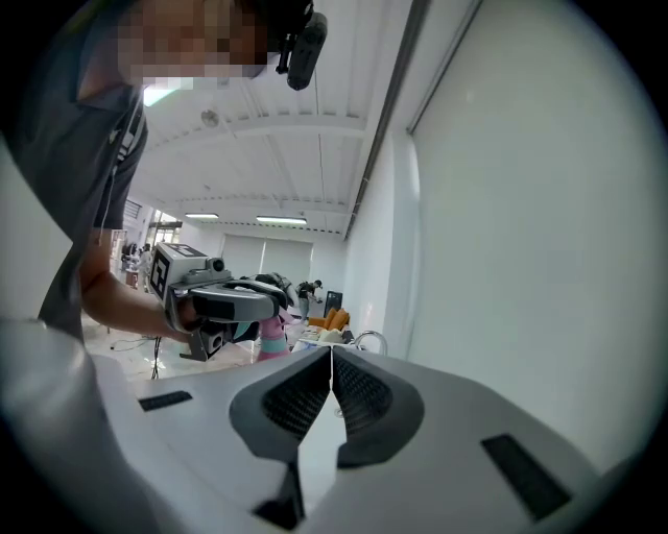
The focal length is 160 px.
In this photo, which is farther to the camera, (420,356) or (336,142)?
(336,142)

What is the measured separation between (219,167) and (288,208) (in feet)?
4.93

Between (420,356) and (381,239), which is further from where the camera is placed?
(381,239)

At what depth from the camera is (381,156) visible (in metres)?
1.40

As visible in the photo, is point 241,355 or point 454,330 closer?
point 454,330

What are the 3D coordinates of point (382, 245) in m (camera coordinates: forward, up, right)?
(1.118, 0.159, 0.339)

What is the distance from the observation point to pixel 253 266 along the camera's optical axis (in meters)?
4.21

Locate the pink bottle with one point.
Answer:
(275, 337)

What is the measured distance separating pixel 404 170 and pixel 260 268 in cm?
421.3

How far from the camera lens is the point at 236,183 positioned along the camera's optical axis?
2510mm

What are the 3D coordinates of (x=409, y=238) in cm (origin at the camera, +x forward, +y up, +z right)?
(92.1, 18.1, 45.7)

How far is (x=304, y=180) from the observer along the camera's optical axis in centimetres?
245.0

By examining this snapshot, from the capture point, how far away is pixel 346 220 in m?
3.45

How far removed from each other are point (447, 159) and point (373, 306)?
1051mm

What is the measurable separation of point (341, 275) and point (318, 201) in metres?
1.97

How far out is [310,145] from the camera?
5.538 ft

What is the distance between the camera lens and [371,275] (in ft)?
4.41

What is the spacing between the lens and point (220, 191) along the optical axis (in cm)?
274.7
